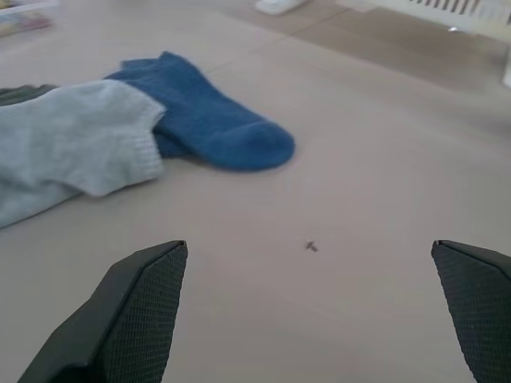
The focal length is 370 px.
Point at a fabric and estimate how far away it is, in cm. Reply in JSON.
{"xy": [59, 145], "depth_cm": 21.8}
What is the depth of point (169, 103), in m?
0.278
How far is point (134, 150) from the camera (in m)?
0.230
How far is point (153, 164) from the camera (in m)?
0.242
